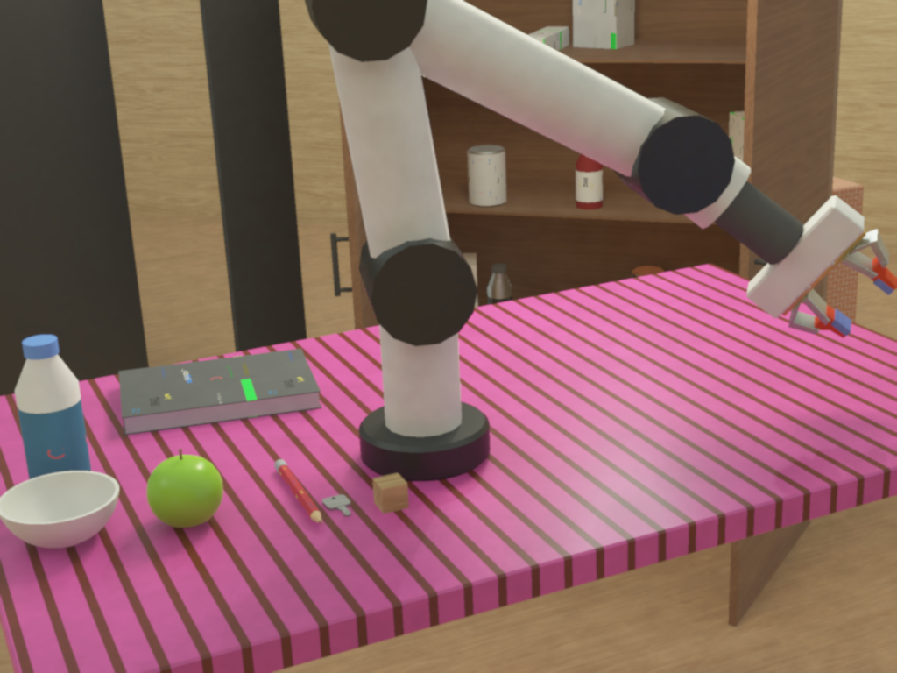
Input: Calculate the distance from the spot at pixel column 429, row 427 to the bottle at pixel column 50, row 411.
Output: Approximately 0.34 meters
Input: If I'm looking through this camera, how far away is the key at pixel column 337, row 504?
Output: Approximately 1.18 meters
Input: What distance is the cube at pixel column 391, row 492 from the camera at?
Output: Approximately 1.16 meters
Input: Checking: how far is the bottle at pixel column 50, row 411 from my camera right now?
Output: Approximately 1.19 meters
